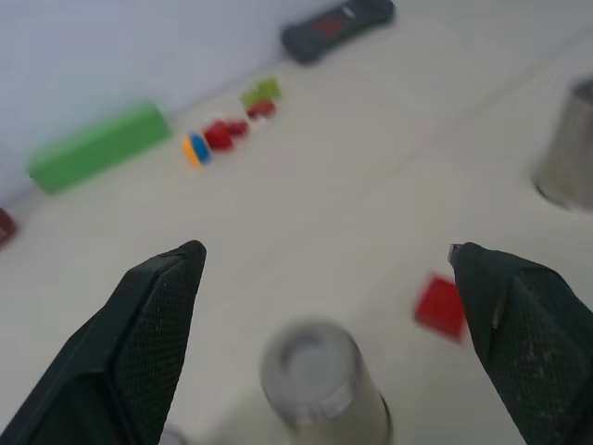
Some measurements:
Query: Guess how far pixel (149, 324) is from the lens.
a: 4 cm
b: 7 cm
c: 12 cm
d: 21 cm
Result: b
Query: between pixel (111, 158) and pixel (576, 328) which is further from camera
a: pixel (576, 328)
b: pixel (111, 158)
Result: b
Query: what depth is pixel (461, 248) at
a: 18 cm
b: 32 cm
c: 58 cm
d: 10 cm
Result: d
